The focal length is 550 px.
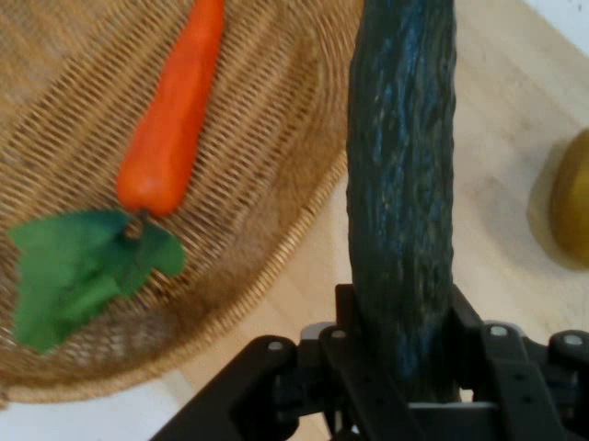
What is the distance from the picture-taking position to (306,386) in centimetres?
13.4

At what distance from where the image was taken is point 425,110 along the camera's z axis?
0.141m

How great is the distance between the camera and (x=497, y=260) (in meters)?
0.359

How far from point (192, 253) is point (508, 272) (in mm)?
201

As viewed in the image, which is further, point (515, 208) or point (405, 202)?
point (515, 208)

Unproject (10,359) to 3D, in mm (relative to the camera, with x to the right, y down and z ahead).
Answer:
(-162, 80, 320)

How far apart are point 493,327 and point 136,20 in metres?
0.354

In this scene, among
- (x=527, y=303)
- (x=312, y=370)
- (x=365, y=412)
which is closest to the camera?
(x=365, y=412)

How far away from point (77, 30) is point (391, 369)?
0.349 meters

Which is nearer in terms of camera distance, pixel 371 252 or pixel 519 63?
pixel 371 252

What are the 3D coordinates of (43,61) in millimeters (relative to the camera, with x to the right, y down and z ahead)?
(-173, -109, 386)

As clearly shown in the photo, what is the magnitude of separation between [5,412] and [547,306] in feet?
1.092

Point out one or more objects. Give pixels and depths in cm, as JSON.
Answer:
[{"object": "orange carrot", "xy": [172, 110], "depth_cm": 35.6}, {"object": "cucumber", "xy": [402, 184], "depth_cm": 14.2}]

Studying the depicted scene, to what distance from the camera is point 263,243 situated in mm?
345

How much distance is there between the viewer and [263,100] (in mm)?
386

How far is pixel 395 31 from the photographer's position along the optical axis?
0.139m

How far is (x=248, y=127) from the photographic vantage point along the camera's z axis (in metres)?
0.381

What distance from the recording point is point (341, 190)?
1.226 ft
